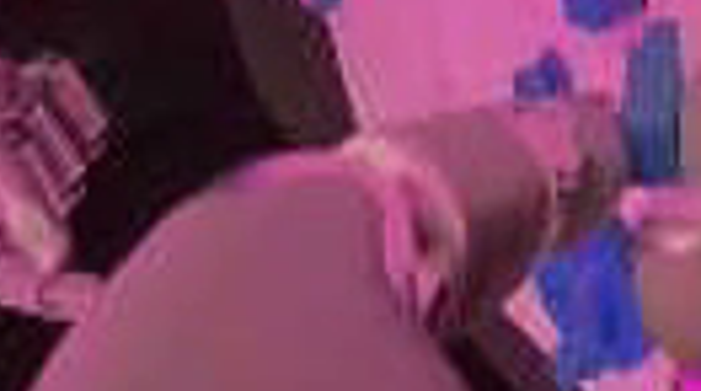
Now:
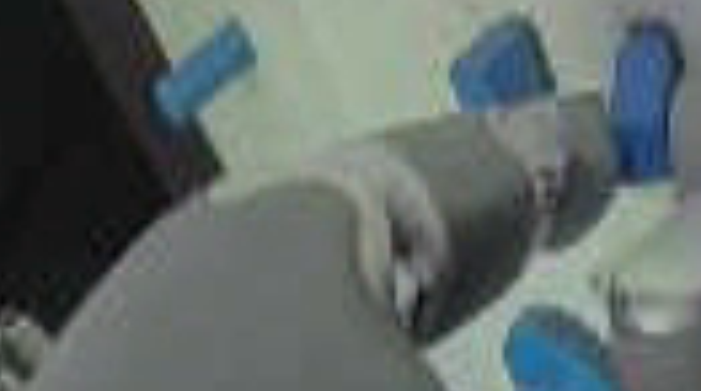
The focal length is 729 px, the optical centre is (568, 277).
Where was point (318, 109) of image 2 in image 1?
out of view
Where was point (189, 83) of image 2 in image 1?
out of view
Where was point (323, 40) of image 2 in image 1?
out of view
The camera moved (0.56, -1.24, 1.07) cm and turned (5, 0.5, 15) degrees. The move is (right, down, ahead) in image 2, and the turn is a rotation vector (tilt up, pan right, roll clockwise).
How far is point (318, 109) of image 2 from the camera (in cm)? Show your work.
In image 1: out of view, so can't triangulate
Depth ≈ 25.7 cm
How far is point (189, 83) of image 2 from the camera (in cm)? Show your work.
In image 1: out of view, so can't triangulate
Depth ≈ 23.2 cm
